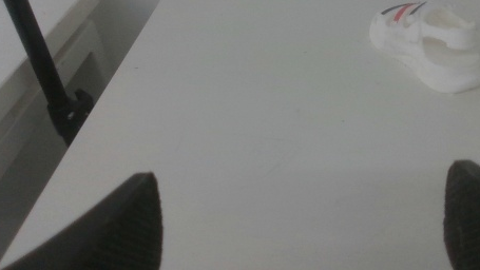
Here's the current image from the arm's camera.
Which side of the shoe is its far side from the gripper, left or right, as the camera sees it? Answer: right
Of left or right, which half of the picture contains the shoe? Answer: right
